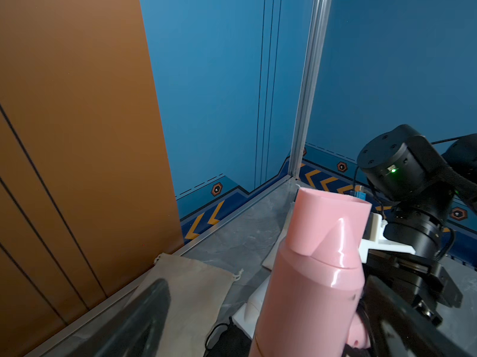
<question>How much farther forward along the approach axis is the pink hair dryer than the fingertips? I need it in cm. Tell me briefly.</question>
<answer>About 2.1 cm, forward only.</answer>
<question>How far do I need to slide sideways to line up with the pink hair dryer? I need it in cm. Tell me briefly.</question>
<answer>Something like 3.1 cm right.</answer>
